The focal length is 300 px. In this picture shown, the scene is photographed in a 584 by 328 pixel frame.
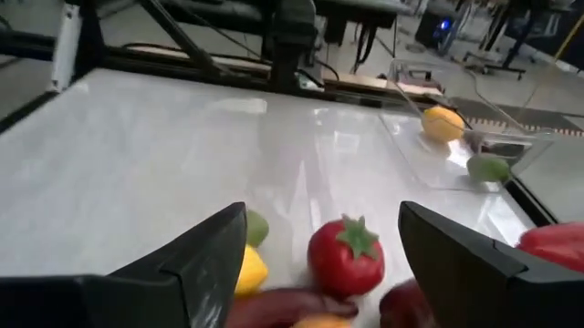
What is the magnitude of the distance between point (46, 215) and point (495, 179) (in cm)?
58.1

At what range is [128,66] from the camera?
573mm

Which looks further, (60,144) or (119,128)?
(119,128)

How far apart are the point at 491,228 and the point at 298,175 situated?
26.7cm

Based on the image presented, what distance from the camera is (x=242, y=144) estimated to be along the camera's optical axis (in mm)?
454

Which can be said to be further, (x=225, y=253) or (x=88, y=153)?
(x=88, y=153)

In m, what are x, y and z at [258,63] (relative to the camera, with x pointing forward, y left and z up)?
(0.667, 0.082, 0.234)

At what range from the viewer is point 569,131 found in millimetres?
3063

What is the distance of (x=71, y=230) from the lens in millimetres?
290

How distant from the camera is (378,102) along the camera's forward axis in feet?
2.048

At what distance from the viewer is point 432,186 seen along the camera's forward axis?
445 mm

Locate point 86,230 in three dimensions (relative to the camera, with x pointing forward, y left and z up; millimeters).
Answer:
(294, 210, -64)

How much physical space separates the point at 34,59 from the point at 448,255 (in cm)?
73.3

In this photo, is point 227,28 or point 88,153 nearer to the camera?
point 88,153

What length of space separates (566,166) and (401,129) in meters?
2.836

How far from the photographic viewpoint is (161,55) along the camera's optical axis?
1.972 feet

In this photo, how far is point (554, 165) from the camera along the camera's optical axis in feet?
8.020

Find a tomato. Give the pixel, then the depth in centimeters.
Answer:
(345, 257), 25.1 centimeters
